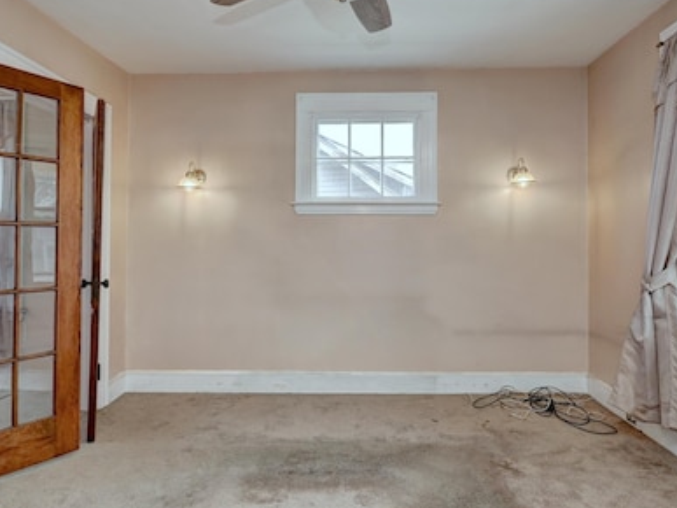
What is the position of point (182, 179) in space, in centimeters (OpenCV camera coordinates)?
(-127, -62, 392)

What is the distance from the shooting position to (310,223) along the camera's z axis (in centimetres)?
393

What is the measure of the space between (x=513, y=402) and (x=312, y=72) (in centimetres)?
304

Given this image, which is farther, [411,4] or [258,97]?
[258,97]

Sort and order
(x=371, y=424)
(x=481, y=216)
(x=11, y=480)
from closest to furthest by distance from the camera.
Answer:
(x=11, y=480) < (x=371, y=424) < (x=481, y=216)

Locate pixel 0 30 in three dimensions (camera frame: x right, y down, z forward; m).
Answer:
(-1.82, -1.21, 2.58)

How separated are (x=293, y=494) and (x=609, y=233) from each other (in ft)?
9.14

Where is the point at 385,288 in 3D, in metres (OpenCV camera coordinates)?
(0.39, 0.27, 3.90)

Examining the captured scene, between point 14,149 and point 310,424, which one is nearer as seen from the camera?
point 14,149

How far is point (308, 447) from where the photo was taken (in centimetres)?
291

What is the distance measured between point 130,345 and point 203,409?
0.93 meters

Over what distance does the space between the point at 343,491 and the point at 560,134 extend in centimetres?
309

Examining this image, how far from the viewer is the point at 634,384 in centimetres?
282

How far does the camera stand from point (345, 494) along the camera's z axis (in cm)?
238

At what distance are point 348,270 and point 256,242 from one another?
2.61 feet

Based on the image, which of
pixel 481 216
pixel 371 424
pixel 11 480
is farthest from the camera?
pixel 481 216

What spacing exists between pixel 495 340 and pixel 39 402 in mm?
3137

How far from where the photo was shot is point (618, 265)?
3340 millimetres

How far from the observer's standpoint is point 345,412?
11.4 ft

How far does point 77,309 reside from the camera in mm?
2802

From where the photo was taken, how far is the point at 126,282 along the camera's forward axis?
13.1ft

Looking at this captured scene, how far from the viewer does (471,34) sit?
316 centimetres

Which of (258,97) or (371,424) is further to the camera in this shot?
(258,97)
